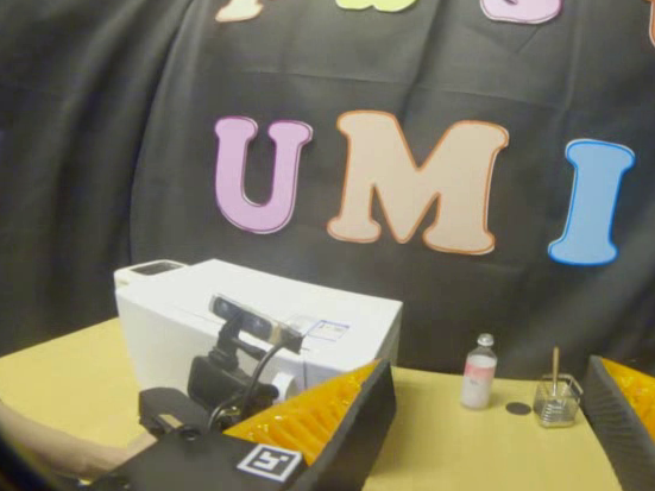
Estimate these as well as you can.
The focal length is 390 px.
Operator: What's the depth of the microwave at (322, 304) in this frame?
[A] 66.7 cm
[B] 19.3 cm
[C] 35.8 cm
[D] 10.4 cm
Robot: [A] 66.7 cm
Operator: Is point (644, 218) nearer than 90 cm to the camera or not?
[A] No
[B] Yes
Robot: [B] Yes
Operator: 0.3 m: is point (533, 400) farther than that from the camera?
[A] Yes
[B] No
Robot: [A] Yes
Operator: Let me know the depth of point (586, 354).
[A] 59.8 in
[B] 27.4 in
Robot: [B] 27.4 in
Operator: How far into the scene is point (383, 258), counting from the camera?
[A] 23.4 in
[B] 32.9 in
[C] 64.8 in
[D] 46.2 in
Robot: [B] 32.9 in
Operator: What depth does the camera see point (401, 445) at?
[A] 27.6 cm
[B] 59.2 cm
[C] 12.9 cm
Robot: [B] 59.2 cm
